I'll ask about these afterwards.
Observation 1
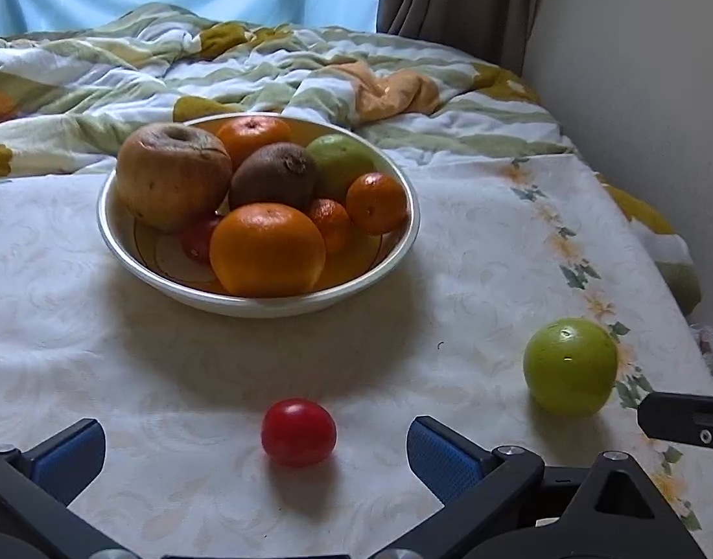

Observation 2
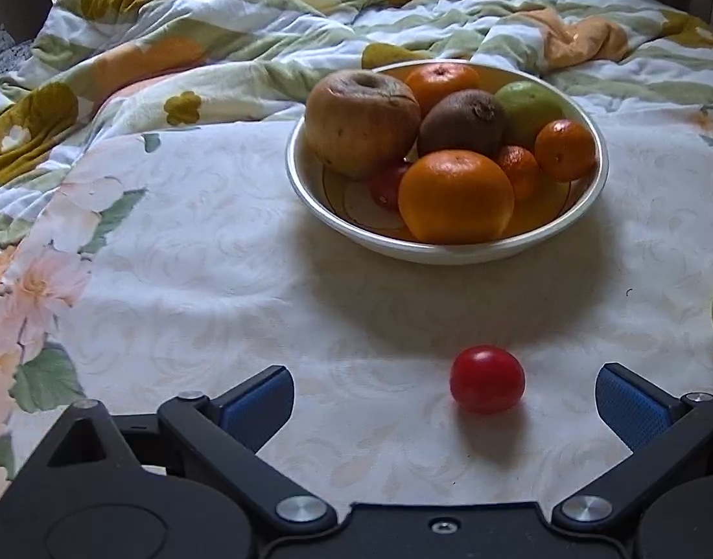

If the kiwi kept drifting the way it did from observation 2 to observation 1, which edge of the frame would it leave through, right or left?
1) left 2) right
1) left
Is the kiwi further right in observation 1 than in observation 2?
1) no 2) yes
1) no
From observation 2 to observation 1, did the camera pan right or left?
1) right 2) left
1) right
